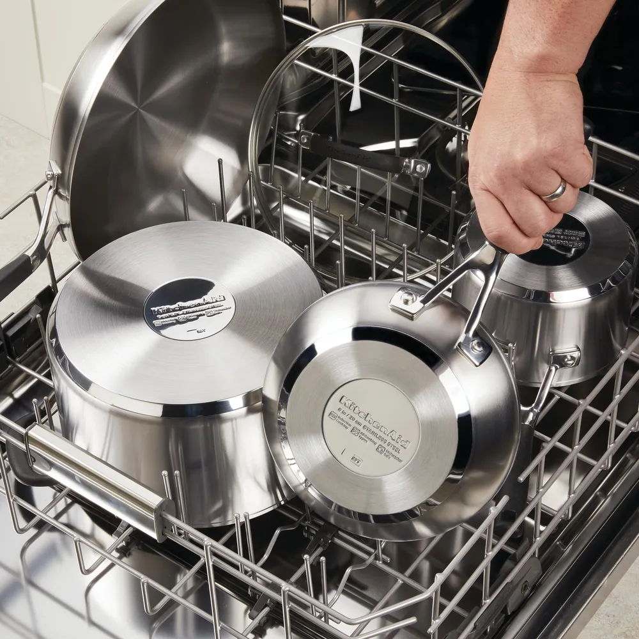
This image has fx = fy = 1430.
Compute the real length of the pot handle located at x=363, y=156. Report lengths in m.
0.13 m
